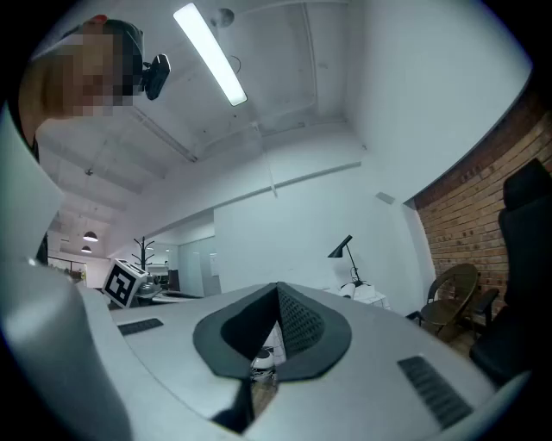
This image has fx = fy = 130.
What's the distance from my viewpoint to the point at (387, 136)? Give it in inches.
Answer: 40.9 in
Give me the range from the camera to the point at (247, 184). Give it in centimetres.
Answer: 187.6 cm
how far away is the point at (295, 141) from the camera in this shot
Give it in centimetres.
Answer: 187.1 cm
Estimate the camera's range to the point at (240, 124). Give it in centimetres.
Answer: 195.6 cm
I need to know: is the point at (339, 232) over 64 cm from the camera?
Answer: yep
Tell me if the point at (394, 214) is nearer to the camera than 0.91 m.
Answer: nope
